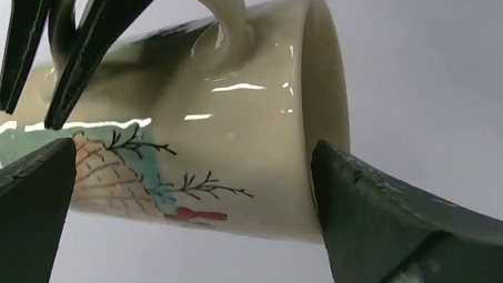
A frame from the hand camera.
Query: Sideways adjustment for the cream mug (centimetres)?
Result: right 0.3
